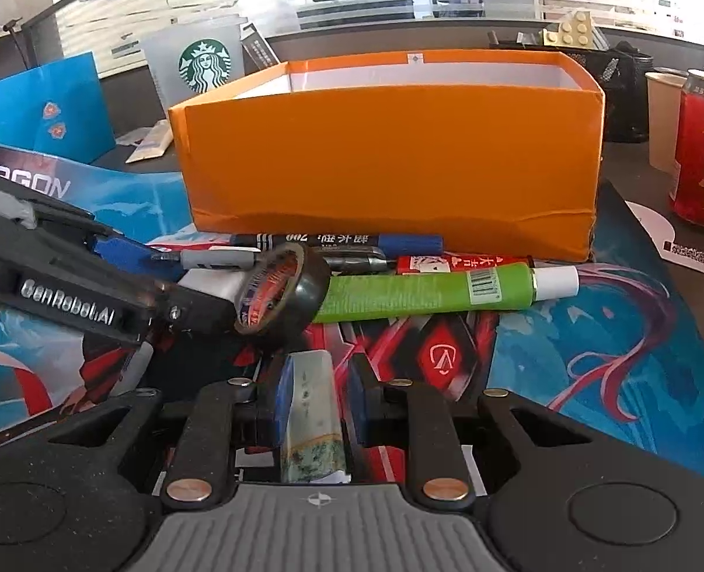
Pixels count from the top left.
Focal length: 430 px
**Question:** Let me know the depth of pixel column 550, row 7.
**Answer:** 0.445 m

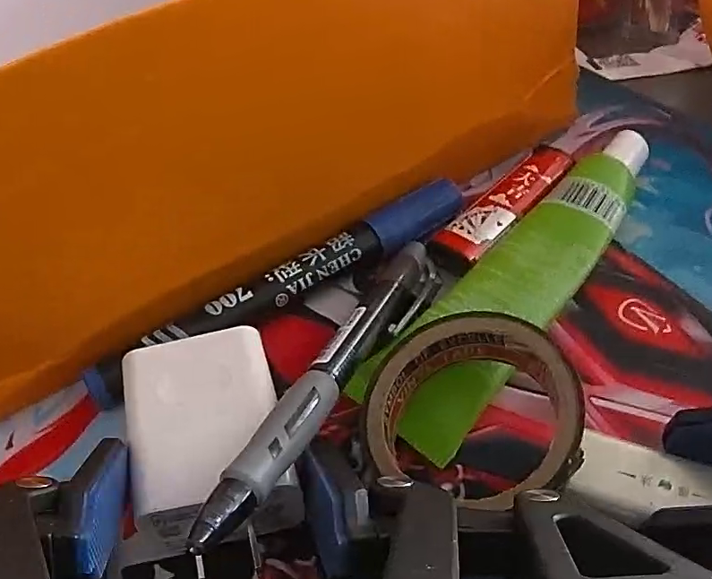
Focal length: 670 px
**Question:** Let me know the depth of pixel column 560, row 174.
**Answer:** 0.245 m

